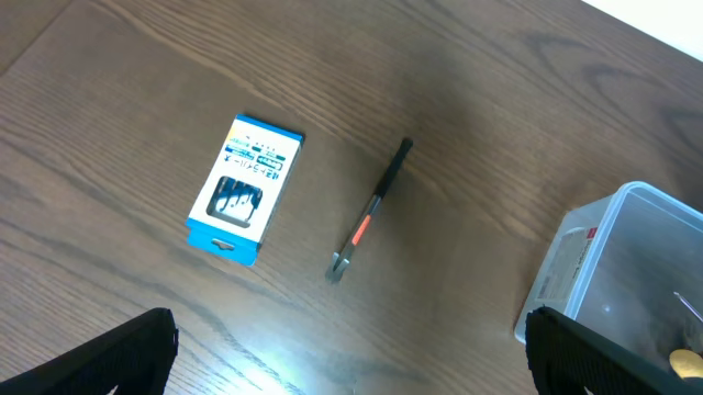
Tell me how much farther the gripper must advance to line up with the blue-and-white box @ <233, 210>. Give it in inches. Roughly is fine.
10 inches.

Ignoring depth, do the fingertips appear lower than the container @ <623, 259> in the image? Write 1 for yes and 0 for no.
1.

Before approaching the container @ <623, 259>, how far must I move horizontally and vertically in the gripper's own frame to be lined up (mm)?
Right 314 millimeters; down 173 millimeters.

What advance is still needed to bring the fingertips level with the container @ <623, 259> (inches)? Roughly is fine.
11 inches.

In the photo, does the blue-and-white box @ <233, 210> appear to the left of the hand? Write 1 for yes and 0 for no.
1

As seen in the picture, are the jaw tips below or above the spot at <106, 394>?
Above.

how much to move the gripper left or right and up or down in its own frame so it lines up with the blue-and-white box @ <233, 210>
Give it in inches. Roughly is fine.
Left 5 inches; down 4 inches.

